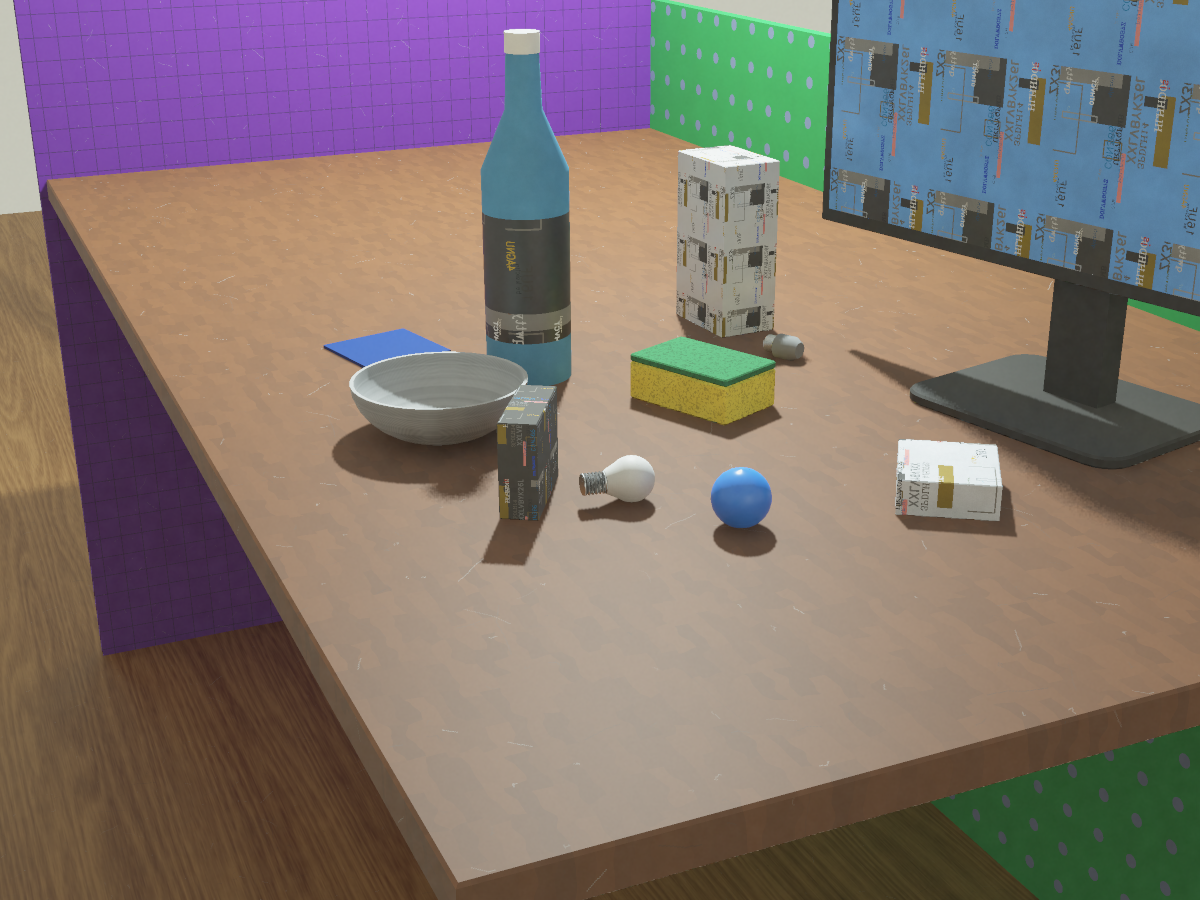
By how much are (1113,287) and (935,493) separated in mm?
269

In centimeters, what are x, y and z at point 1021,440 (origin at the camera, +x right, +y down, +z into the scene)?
(33.6, -0.8, 126.4)

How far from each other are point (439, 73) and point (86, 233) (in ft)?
2.246

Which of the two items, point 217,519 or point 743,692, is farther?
point 217,519

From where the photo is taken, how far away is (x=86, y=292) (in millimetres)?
2306

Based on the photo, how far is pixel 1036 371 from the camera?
1399 mm

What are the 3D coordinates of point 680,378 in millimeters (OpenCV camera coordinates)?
(67, -60, 1322)

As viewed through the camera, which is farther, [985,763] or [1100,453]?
[1100,453]

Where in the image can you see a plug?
[784, 346]

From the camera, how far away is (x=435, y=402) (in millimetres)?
1335

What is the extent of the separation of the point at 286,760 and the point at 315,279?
0.801 meters

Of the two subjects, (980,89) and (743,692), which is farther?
(980,89)

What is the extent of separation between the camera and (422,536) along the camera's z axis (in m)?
1.105

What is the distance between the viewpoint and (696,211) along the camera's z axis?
152.9 centimetres

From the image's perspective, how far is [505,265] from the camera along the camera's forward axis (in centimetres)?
135.9

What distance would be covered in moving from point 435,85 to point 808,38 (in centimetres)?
61.2

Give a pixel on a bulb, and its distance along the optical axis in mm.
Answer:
(621, 479), 1140 mm

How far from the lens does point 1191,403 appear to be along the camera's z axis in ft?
4.330

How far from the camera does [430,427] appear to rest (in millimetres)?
1223
